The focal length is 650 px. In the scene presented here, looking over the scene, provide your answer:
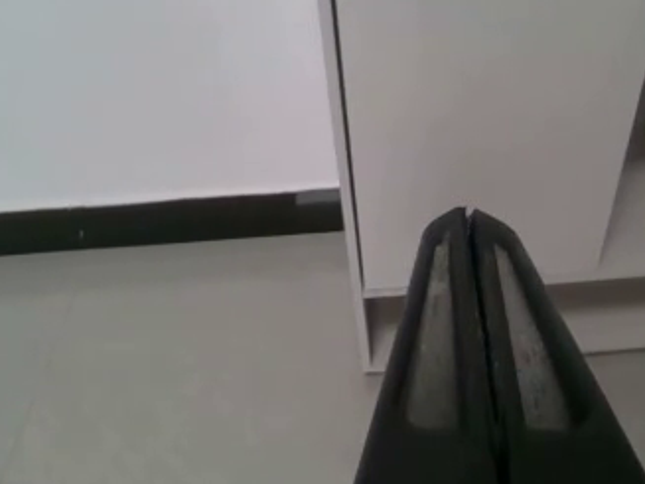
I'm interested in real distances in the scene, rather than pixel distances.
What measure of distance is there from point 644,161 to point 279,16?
20.00 inches

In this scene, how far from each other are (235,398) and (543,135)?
48.2 cm

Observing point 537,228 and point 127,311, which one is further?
point 127,311

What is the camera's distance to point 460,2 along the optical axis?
0.499 metres

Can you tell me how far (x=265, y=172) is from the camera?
3.083 feet

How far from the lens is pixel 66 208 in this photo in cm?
96.9

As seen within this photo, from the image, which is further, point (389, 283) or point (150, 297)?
point (150, 297)

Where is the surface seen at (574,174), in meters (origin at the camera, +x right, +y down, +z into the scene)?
(0.247, -0.066, 0.604)

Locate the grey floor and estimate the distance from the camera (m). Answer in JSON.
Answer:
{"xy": [83, 429], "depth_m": 0.793}

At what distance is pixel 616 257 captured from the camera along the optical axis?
70.4cm

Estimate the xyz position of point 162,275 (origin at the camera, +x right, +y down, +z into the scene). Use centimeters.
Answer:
(-22.7, 4.9, 96.0)

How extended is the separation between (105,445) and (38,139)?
415mm

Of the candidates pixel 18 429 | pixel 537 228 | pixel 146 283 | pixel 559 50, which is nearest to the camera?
pixel 559 50

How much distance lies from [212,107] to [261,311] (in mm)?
279

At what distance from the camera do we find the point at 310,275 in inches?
36.63

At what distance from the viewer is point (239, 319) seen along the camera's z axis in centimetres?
88.7

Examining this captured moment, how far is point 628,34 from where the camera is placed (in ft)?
1.676

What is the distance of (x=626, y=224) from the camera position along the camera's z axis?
0.738 metres
